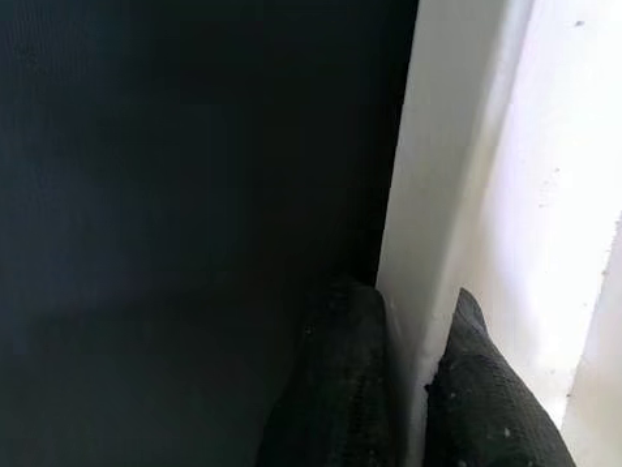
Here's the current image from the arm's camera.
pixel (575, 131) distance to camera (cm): 11.1
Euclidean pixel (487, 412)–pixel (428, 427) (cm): 0.8
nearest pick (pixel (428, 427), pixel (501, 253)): pixel (428, 427)
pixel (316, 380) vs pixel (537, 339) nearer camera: pixel (316, 380)
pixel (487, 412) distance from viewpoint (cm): 6.0
